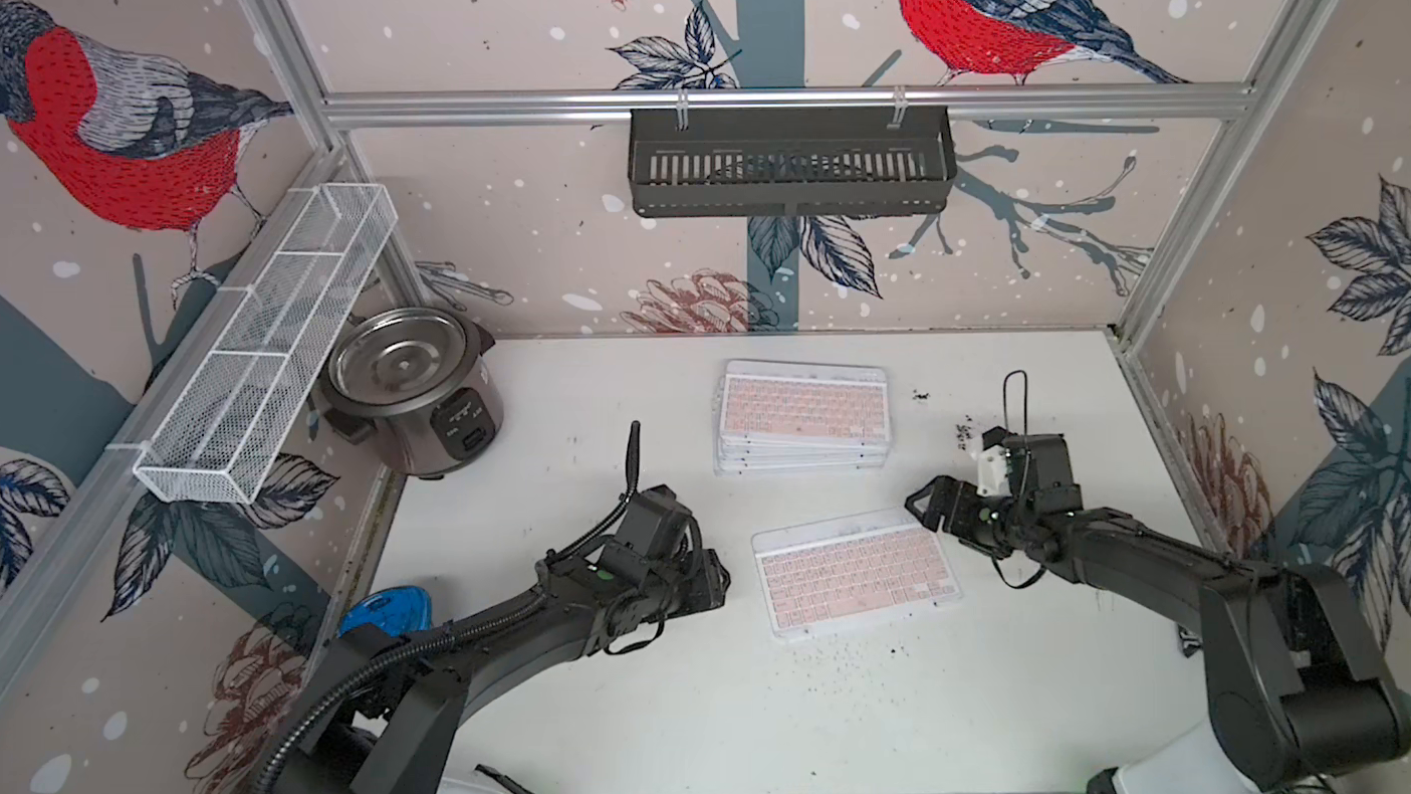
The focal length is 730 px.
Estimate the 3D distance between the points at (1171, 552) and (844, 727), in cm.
42.5
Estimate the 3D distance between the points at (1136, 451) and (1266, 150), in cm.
44.0
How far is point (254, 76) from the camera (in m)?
0.889
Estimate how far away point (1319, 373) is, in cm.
83.0
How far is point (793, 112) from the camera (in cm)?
93.1
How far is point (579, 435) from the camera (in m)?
1.095
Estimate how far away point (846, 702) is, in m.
0.856
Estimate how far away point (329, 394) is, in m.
0.943
